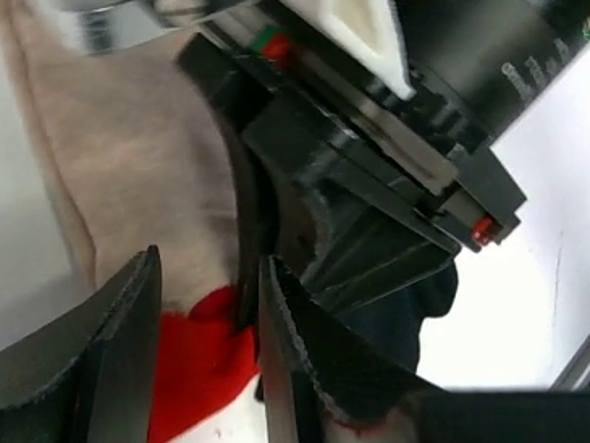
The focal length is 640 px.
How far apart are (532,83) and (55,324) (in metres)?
0.121

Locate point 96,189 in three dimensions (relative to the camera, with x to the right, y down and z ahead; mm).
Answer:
(-63, -10, 196)

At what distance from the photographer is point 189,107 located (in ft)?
0.743

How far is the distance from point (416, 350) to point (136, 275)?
22.2 centimetres

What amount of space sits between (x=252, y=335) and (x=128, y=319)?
13.0 centimetres

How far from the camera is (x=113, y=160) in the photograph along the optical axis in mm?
201

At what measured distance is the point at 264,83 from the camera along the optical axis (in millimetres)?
138

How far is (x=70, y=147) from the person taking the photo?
19.2 cm

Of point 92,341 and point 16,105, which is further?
point 16,105

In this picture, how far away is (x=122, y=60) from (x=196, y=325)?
0.093 m

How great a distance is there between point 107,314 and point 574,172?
0.486 meters

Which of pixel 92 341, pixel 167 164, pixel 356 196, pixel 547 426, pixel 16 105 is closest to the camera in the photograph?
pixel 547 426

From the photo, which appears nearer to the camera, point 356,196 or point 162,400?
point 356,196

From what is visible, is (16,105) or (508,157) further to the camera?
(508,157)

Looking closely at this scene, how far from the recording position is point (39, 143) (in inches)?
7.51

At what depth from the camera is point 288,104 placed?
0.133 meters

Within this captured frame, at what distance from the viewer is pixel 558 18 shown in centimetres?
14.7

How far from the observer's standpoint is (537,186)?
45.9cm

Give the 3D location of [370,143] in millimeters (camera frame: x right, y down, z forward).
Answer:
(16, -17, 135)

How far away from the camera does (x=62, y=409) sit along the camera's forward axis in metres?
0.065

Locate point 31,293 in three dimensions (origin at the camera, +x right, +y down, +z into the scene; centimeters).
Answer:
(-8.0, 2.2, 18.7)

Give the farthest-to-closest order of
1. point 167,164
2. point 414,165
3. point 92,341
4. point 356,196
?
1. point 167,164
2. point 356,196
3. point 414,165
4. point 92,341
